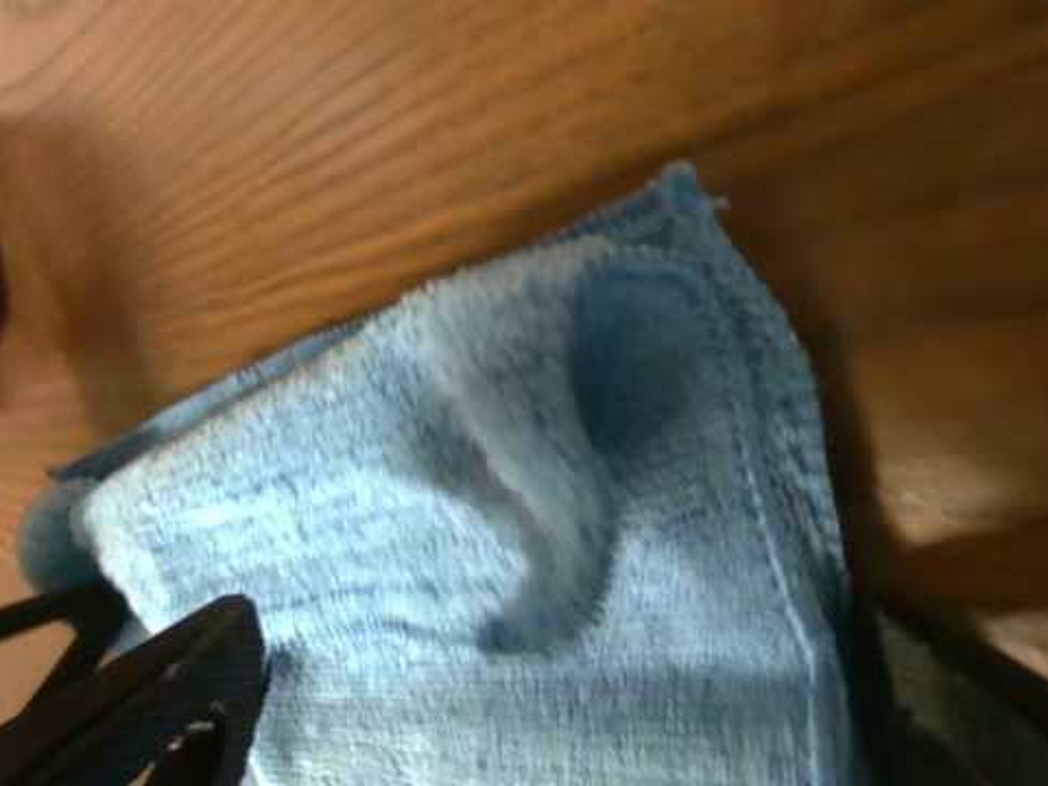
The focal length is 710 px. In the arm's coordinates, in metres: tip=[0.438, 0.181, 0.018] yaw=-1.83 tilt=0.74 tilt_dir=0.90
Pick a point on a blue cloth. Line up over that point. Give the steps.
Blue cloth: pixel (511, 544)
Where the gripper would land: (626, 603)
Offset right in the image ~ -0.018 m
Offset up in the image ~ 0.007 m
Image right, in the arm's axes = (cos(yaw), sin(yaw)) = (cos(-1.83), sin(-1.83)) = (-0.256, -0.967)
Image up, in the arm's axes = (-sin(yaw), cos(yaw)) = (0.967, -0.256)
Move = offset right * image right + offset up * image up = -0.018 * (-0.256, -0.967) + 0.007 * (0.967, -0.256) = (0.011, 0.016) m
Goal = tip + move = (0.438, 0.181) + (0.011, 0.016) = (0.449, 0.197) m
Distance to move = sqrt(0.011**2 + 0.016**2) = 0.019 m
Already lined up (within 0.02 m)? 0.019 < 0.02, so yes
